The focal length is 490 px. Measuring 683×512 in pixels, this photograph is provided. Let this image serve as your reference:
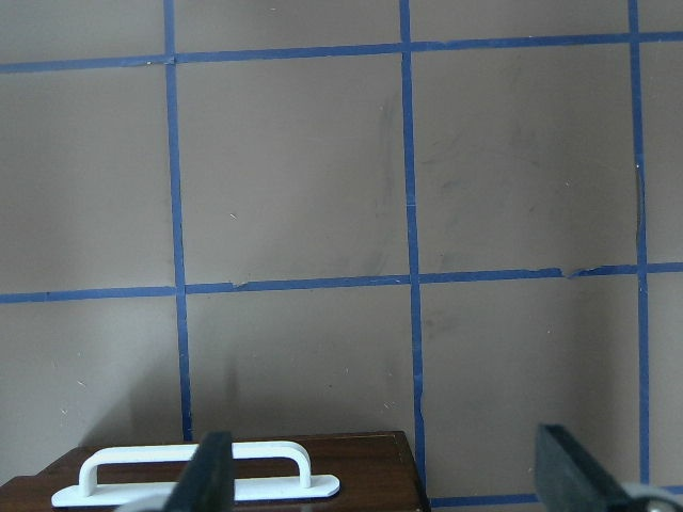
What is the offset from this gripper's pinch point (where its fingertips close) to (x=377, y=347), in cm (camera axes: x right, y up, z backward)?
(2.0, -3.9, -35.7)

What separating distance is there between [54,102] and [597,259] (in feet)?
1.926

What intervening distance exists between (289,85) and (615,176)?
35.0 cm

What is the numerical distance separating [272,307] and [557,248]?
0.304 meters

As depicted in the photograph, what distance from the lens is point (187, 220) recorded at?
51.4cm

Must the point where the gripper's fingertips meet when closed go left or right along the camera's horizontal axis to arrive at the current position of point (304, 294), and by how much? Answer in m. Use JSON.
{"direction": "left", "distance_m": 0.056}

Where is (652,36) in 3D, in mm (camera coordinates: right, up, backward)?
(316, 224, -508)

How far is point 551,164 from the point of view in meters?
0.511

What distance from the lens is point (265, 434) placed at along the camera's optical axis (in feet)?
1.705

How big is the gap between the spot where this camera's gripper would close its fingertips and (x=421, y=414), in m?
0.381

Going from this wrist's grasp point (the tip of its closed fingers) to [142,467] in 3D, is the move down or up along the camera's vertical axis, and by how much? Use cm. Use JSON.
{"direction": "down", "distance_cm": 12.8}

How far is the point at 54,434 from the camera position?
52.1 centimetres

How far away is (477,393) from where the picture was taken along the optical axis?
518mm

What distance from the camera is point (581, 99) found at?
50.9cm

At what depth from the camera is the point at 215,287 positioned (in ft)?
1.694

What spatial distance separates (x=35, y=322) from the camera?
518 millimetres

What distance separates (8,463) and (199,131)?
40.9 centimetres

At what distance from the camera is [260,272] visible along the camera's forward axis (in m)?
0.516

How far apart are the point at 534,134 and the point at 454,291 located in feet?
0.598

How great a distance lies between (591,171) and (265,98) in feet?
1.137

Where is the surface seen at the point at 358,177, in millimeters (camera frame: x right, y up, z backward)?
(11, 78, -512)

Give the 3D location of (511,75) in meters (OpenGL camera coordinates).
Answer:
(0.169, 0.184, -0.509)
